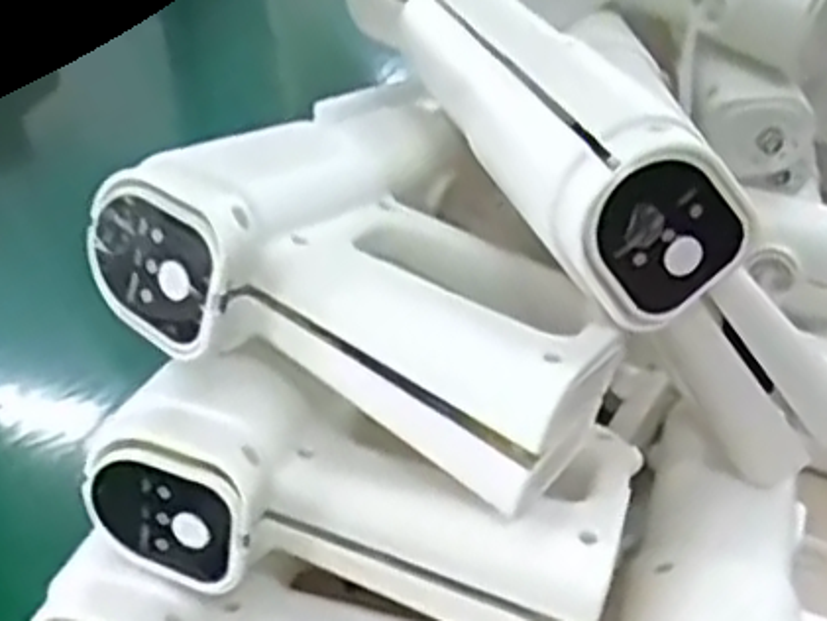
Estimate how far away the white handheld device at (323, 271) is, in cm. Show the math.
Endpoints: (94, 197), (593, 429)
Physical size ≈ 20.9 cm
Size in pixels = sqrt((593 - 94)^2 + (429 - 197)^2) = 550 px
Focal length ≈ 1090 px
Distance = focal length * physical size / size in pixels = 1090 * 20.9 / 550 = 41.4 cm
